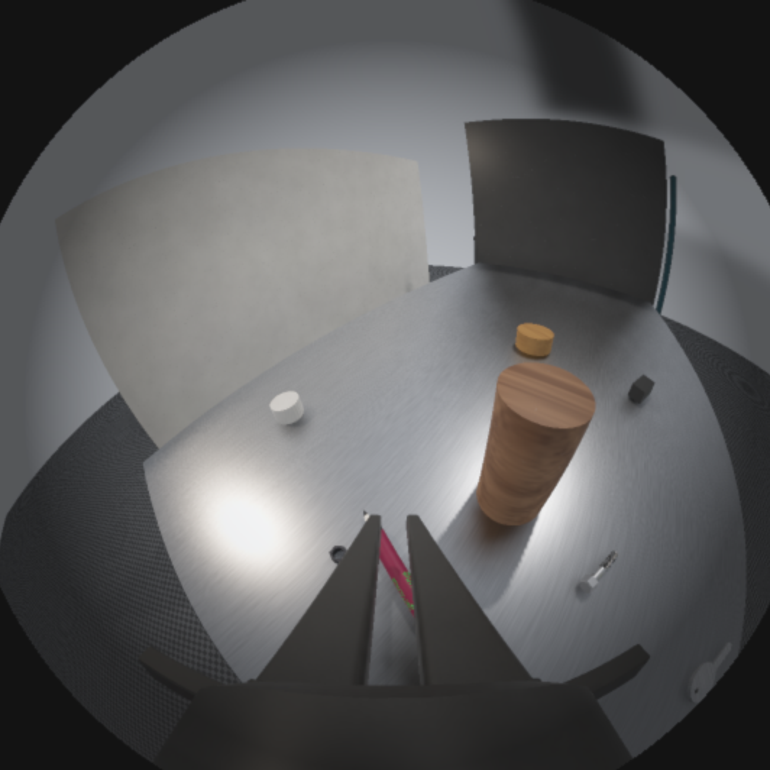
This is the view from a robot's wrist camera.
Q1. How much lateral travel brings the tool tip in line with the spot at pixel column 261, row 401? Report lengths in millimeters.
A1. Looks like 142 millimeters to the left.

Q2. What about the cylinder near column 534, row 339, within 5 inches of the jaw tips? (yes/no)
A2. No.

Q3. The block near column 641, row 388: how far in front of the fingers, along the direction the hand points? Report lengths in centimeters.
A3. Roughly 7.6 centimeters ahead of the tips.

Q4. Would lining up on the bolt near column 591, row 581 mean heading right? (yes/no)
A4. Yes.

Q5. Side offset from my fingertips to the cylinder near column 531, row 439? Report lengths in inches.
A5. It comes to 2.1 inches to the right.

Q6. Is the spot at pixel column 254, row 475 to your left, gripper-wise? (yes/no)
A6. Yes.

